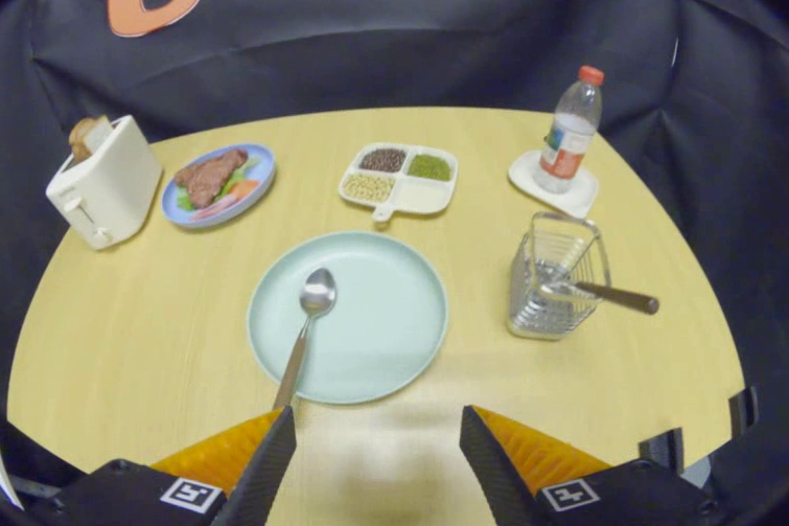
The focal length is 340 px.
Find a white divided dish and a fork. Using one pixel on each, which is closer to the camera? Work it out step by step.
White divided dish: at (400, 180), depth ≈ 47.3 cm
Fork: at (609, 295), depth ≈ 21.3 cm
Depths: 21.3 < 47.3
Answer: fork
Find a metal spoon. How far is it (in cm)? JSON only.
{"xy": [319, 290], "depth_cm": 35.4}
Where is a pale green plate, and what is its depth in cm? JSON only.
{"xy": [379, 324], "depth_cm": 33.9}
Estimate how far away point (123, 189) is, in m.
0.374
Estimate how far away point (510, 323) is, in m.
0.323
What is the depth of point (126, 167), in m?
0.379
